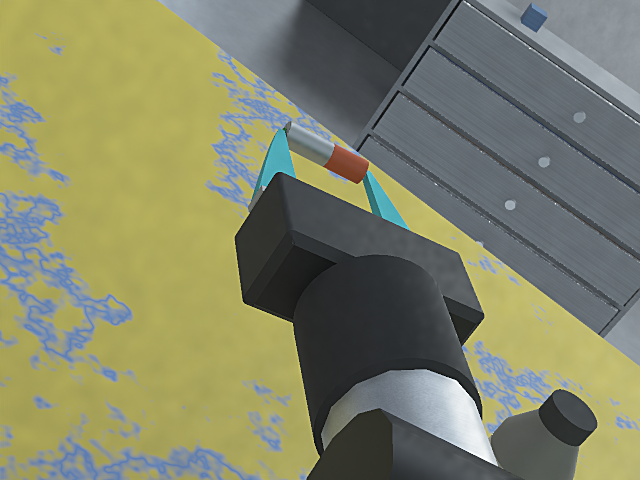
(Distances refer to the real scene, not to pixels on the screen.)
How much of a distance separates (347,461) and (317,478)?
2.3 centimetres

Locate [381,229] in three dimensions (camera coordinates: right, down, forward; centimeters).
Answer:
(2.9, -0.5, 55.0)

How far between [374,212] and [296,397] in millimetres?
150

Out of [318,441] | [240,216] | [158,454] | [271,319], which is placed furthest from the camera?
[240,216]

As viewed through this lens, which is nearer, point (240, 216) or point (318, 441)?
point (318, 441)

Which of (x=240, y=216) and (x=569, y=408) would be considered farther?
(x=240, y=216)

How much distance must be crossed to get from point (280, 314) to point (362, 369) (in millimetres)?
81

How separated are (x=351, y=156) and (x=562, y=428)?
18.6 cm

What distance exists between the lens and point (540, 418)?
0.649 m

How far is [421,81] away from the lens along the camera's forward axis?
2.682 meters

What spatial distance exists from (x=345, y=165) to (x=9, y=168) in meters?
0.228

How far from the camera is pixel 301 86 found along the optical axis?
3.469 m

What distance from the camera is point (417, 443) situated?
381mm

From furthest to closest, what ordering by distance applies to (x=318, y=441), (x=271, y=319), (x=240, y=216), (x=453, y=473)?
1. (x=240, y=216)
2. (x=271, y=319)
3. (x=318, y=441)
4. (x=453, y=473)

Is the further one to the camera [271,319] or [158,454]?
[271,319]

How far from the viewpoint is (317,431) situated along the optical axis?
0.457 meters

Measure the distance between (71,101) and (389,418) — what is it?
0.519 m

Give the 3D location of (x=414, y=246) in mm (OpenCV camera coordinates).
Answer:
(44, 3, 555)

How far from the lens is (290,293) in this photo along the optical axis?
512 mm

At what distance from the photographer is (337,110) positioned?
347.6 centimetres

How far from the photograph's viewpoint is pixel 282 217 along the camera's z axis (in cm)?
51.0

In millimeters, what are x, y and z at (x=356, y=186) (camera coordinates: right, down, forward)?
(30, -45, 985)

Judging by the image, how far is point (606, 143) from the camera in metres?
2.622
